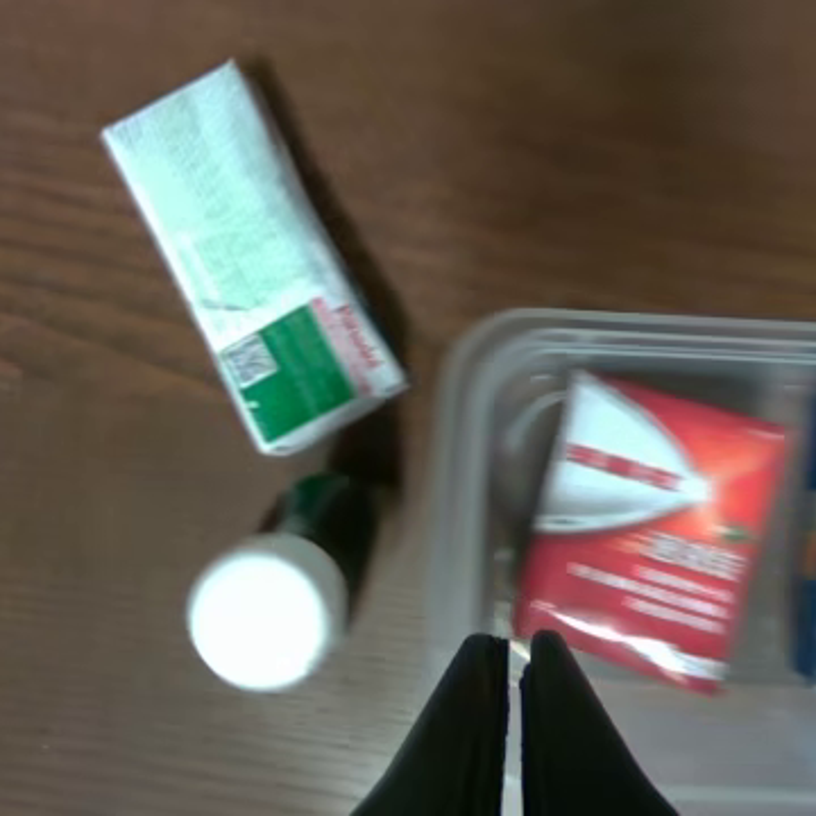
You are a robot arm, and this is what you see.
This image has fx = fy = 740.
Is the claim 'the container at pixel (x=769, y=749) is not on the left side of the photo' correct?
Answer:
yes
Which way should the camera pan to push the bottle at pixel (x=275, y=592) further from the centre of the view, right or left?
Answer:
right
